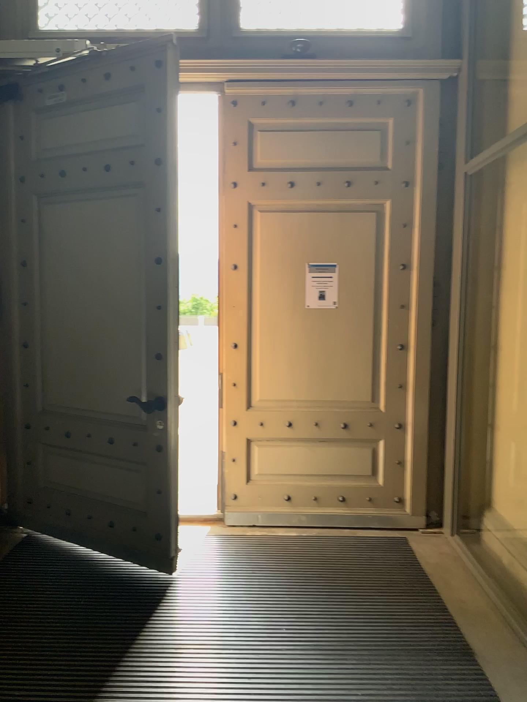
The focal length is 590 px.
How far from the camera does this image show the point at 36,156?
11.9 ft

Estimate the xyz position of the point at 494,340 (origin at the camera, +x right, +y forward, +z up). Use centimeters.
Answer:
(146, 368, 2)

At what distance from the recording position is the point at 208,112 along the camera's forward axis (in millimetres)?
3746

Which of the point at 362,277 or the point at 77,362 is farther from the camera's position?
the point at 362,277

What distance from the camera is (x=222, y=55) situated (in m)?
3.67

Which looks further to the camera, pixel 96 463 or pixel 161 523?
pixel 96 463

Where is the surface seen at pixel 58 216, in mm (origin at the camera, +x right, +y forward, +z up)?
(-1243, 3555, 769)

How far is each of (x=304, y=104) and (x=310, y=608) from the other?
296cm

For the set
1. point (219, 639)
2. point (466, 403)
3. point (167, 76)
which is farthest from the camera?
point (466, 403)

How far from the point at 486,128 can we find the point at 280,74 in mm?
1317

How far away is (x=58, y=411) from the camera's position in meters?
3.69

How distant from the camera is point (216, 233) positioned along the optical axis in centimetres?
385

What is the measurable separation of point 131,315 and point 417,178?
2000 mm

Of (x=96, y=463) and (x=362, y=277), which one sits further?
(x=362, y=277)

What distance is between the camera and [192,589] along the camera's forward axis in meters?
3.08

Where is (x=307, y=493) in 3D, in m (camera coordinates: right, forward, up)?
(0.30, 3.95, -1.02)

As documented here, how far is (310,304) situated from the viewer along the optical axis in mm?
3846

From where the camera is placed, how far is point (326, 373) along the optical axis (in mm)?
3883

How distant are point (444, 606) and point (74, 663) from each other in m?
1.77

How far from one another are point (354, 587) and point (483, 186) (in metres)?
2.50

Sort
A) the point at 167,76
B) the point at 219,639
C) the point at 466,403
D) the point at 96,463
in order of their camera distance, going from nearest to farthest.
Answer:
the point at 219,639
the point at 167,76
the point at 96,463
the point at 466,403

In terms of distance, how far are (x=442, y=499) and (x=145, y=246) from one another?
8.17ft

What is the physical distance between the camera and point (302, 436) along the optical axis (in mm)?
3920
